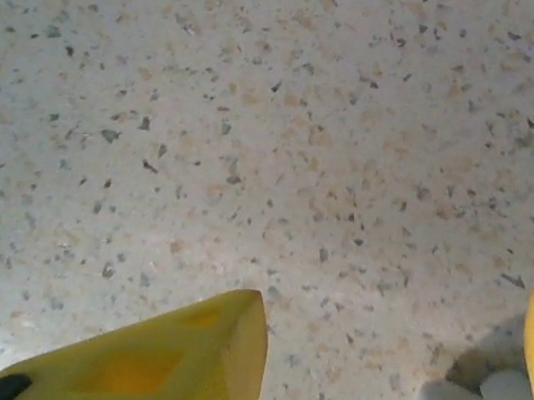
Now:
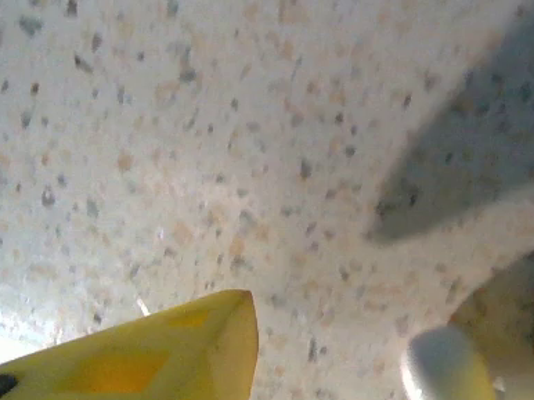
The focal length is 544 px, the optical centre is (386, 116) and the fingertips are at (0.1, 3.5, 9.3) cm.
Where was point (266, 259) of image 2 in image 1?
[287, 325]
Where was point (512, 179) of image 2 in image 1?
[482, 267]
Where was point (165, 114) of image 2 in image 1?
[213, 208]
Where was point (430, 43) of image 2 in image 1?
[422, 165]
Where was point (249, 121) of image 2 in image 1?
[280, 216]
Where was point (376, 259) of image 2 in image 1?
[376, 327]
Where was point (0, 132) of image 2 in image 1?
[74, 216]
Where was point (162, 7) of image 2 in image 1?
[218, 127]
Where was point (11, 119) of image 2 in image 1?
[85, 207]
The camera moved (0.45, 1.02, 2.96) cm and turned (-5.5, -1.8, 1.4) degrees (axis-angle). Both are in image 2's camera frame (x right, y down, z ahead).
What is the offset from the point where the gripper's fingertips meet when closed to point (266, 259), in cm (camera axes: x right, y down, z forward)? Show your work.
Same point in image 1: (287, 325)
Lens distortion: small
Corrected for the turn = (287, 325) rotated by (5.5, 1.8, -1.4) degrees = (312, 268)
Disparity in x = 312 - 266 = 46 px
Pixels from centre = 312 - 386 = -74 px
Depth = (focal length * move right - pixels from centre * move ahead) / disparity = (544 * 0.45 - (-74) * 2.96) / 46 = (244.8 - (-219.04)) / 46 = 463.84 / 46 = 10.1 cm
Right of the camera = (x - centre x) * depth / focal length = (266 - 386) * 10.1 / 544 = -2.2 cm
Down from the camera = (y - centre y) * depth / focal length = (259 - 116) * 10.1 / 544 = 2.7 cm
From the fingertips = (right, down, depth) - fingertips = (-2.2, 2.7, 10.1) - (0.1, 3.5, 9.3) = (-2.3, -0.8, 0.8) cm
Between the fingers? maybe
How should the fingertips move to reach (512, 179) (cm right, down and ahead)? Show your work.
Same point in image 1: (482, 267)
Lens distortion: small
Corrected for the turn = (482, 267) rotated by (5.5, 1.8, -1.4) degrees = (500, 210)
Disparity in y = 210 - 179 = 31 px
Pixels from centre = 210 - 116 = 94 px
Depth = (focal length * move down - pixels from centre * move ahead) / disparity = (544 * 1.02 - 94 * 2.96) / 31 = (554.88 - 278.24) / 31 = 276.64 / 31 = 8.9 cm
Right of the camera = (x - centre x) * depth / focal length = (512 - 386) * 8.9 / 544 = 2.1 cm
Down from the camera = (y - centre y) * depth / focal length = (179 - 116) * 8.9 / 544 = 1.0 cm
From the fingertips = (right, down, depth) - fingertips = (2.1, 1.0, 8.9) - (0.1, 3.5, 9.3) = (2.0, -2.5, -0.4) cm
Between the fingers? no
